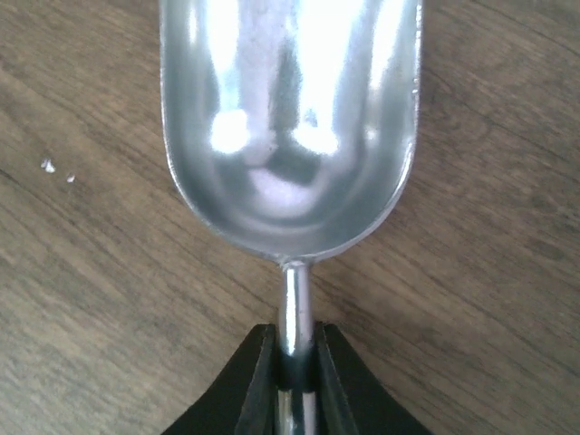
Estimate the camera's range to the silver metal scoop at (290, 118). 11.1 cm
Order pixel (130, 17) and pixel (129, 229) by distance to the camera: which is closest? pixel (129, 229)
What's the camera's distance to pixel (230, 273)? 10.6 cm
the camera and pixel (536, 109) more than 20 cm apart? nope
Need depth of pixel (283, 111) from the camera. 11.1 cm
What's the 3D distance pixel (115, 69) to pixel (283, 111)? 6.8 cm
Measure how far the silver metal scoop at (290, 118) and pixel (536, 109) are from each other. 9.0 cm
